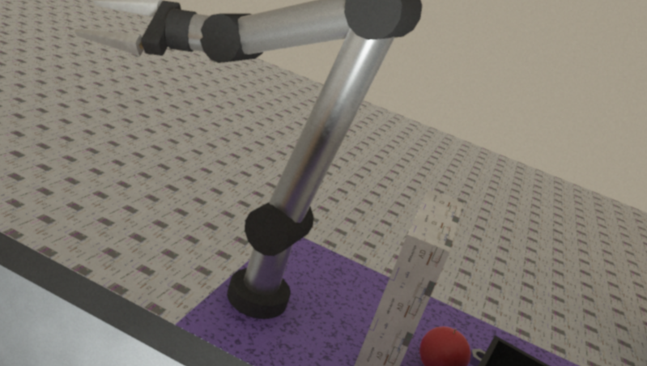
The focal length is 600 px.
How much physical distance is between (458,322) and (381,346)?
390mm

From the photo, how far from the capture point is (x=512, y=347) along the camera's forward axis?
2.973ft

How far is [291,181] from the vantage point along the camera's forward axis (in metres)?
0.902

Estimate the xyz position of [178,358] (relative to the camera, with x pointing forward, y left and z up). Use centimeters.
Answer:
(26.8, 6.5, -7.8)

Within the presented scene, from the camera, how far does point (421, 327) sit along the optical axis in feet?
3.607

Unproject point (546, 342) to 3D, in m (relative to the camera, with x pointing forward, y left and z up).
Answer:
(2.661, -0.984, -0.703)

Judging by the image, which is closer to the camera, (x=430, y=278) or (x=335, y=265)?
(x=430, y=278)

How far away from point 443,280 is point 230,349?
6.966 ft

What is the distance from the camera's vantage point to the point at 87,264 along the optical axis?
7.256 feet

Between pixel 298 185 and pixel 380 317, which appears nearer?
pixel 380 317

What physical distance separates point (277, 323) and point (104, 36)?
556 millimetres

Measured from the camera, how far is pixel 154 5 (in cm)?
104.2

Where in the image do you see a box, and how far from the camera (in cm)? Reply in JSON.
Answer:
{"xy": [410, 284], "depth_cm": 76.6}

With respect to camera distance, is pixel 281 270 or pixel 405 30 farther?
pixel 281 270

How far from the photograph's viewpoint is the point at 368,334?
0.808 meters

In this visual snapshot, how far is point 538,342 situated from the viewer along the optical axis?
264.2cm

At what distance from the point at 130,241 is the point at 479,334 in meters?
1.673

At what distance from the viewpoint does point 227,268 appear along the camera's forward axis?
2451mm
